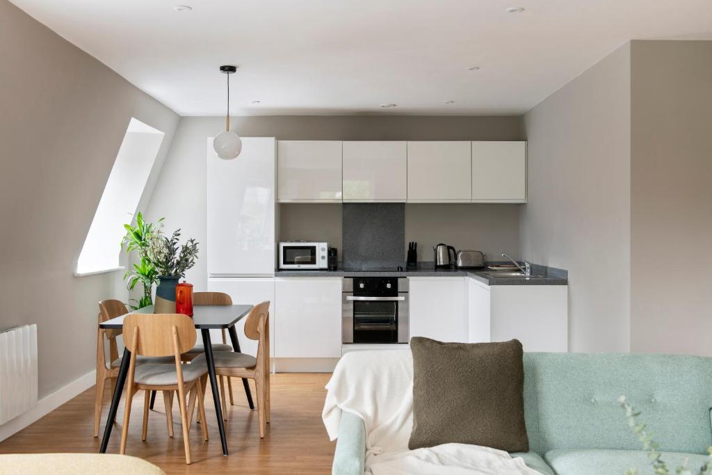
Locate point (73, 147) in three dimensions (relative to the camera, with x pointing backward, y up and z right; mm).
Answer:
(-4715, 667, -2085)

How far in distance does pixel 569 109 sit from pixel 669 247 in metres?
1.64

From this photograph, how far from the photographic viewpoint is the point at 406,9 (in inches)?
143

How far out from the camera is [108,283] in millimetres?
6297

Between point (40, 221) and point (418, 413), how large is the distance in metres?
3.26

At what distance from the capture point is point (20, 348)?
4285 millimetres

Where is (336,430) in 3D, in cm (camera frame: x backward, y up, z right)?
(-288, -87, -9)

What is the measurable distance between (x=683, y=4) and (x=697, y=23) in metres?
0.43

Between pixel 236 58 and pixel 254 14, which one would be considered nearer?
pixel 254 14

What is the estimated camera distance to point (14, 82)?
3746 millimetres

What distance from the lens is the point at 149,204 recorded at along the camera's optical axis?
7047mm

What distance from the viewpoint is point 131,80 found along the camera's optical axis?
209 inches

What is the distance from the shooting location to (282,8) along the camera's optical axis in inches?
142

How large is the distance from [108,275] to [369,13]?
13.1ft

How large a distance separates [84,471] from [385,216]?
5.53 meters

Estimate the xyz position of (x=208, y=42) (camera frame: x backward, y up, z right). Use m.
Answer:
(-4.26, 1.30, -0.98)

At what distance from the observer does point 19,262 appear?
14.6 feet

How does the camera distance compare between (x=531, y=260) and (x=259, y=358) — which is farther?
(x=531, y=260)

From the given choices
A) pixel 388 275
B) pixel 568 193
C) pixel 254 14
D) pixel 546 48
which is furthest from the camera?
pixel 388 275

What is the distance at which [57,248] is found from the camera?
5.03m

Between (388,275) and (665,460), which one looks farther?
(388,275)

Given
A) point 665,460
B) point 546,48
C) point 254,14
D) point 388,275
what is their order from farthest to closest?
point 388,275, point 546,48, point 254,14, point 665,460

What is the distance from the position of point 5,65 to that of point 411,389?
2.88 metres
